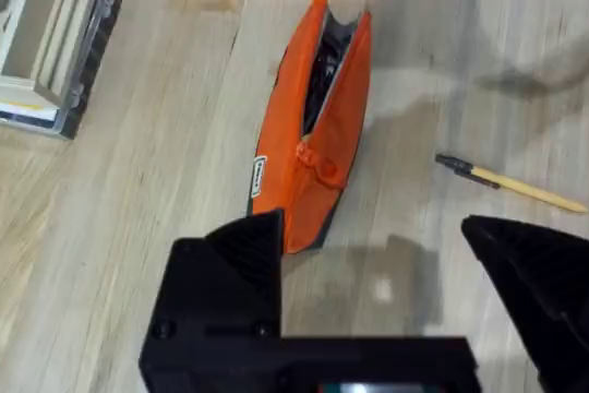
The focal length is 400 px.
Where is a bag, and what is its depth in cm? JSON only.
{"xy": [321, 131], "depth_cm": 31.2}
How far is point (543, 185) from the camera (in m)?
0.390
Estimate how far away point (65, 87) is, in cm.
39.1
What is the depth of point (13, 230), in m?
0.408
